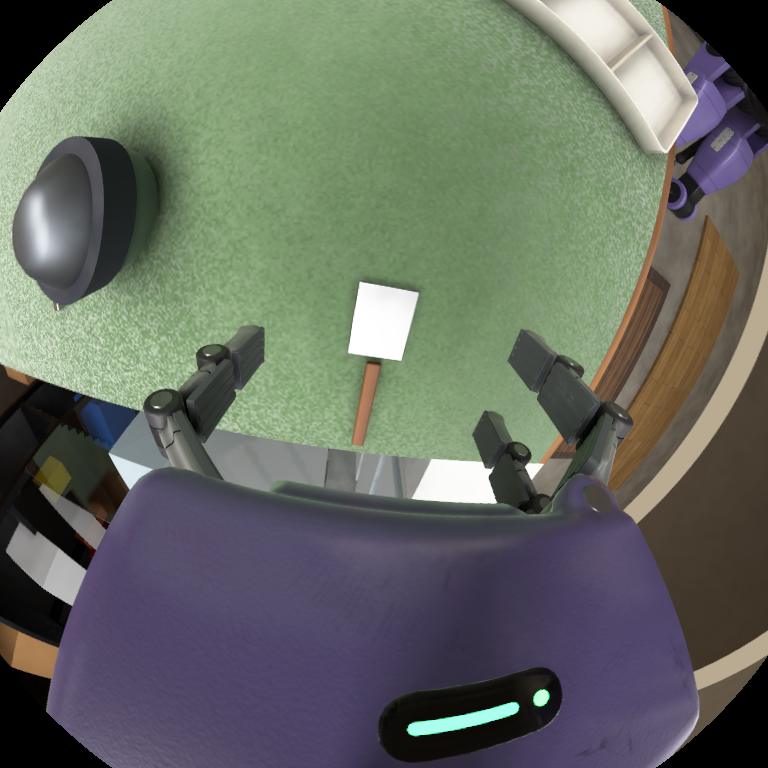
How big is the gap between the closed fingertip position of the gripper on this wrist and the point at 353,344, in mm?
78

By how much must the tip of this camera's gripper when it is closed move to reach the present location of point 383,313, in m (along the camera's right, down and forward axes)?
(-0.001, -0.042, 0.057)

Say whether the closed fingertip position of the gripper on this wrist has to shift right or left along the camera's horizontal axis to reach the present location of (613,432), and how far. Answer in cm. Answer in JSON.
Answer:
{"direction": "right", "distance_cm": 6.9}

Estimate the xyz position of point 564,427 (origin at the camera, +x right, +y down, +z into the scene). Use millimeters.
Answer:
(69, 17, 92)

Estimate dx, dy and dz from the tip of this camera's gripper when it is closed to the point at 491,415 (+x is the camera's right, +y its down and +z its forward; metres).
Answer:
(0.062, 0.028, 0.010)

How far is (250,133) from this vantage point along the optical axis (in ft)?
0.409

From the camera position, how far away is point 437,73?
0.350ft

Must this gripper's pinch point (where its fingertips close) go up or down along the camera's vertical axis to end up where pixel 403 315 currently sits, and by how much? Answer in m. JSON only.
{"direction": "up", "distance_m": 0.041}

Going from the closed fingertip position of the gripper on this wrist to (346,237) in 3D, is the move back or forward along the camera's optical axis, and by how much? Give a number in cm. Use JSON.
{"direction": "forward", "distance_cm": 2.9}

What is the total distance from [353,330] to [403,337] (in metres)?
0.039

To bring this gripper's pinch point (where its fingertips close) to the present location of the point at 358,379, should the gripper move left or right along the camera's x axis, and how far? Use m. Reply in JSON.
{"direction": "left", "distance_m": 0.022}

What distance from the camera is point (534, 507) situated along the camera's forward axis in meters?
0.104

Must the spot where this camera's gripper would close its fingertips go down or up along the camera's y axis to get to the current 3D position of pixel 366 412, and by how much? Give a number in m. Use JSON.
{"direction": "down", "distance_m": 0.035}

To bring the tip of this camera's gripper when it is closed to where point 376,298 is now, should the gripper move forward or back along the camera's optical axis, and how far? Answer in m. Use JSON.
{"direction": "forward", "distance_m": 0.050}

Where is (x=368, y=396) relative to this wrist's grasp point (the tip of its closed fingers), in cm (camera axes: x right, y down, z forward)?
(-1.4, 2.0, 9.3)

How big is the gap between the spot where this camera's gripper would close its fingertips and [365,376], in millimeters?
83

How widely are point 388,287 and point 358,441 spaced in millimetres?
149

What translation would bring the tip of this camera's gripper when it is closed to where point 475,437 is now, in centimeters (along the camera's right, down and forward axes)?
(5.6, 4.3, 1.9)

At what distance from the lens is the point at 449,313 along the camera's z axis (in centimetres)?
21.1
